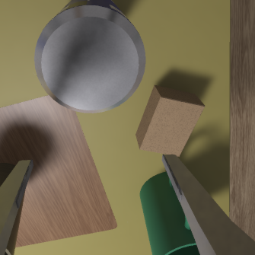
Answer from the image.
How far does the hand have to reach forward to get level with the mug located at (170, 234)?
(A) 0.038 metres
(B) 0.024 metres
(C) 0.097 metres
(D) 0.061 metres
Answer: (D) 0.061 metres
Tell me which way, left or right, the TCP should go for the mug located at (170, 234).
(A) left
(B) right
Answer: (B) right
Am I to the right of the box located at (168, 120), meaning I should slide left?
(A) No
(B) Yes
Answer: (A) No
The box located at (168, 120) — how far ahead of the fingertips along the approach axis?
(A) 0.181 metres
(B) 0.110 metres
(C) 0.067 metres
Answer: (B) 0.110 metres
